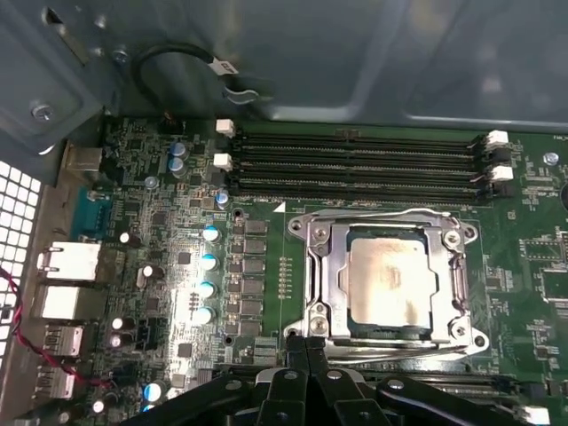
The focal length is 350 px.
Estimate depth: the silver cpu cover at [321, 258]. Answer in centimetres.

around 18.1 cm

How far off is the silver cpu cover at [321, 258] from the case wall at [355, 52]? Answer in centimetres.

around 9.9 cm

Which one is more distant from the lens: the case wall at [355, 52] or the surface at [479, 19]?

the case wall at [355, 52]

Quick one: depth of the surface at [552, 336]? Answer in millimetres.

around 178 mm

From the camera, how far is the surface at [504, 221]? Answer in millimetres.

around 192 mm

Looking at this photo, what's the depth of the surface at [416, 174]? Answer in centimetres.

around 19.6 cm

